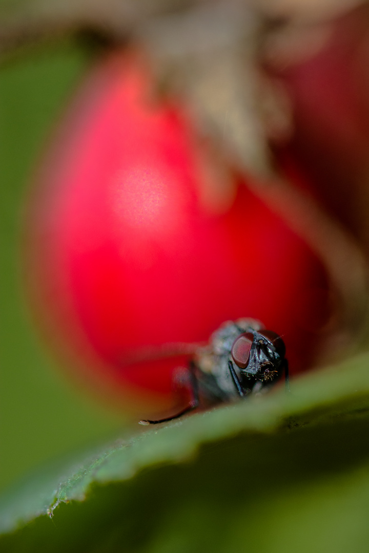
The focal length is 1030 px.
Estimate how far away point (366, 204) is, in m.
0.049
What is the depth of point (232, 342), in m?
0.045
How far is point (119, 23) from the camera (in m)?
0.052
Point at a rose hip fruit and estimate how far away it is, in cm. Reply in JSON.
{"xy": [155, 244], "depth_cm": 4.7}
